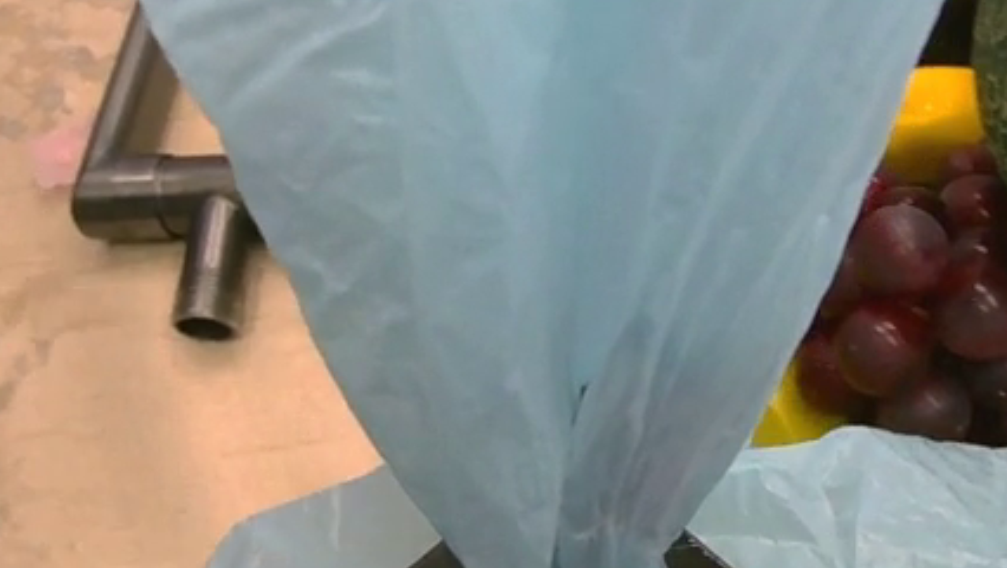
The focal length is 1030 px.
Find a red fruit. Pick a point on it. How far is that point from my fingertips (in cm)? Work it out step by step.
Where the fingertips would meet: at (580, 463), depth ≈ 14.8 cm
Red fruit: at (885, 339), depth ≈ 21.9 cm
Forward = object depth - fingertip depth = 21.9 - 14.8 = 7.1 cm
Right of the fingertips ≈ 6.4 cm
Down from the fingertips ≈ -1.4 cm
Distance = √(forward² + right² + down²) = √(7.1² + 6.4² + (-1.4)²) = 9.7 cm
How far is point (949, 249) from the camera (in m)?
0.22
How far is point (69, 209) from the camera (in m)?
0.33
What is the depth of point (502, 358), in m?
0.08
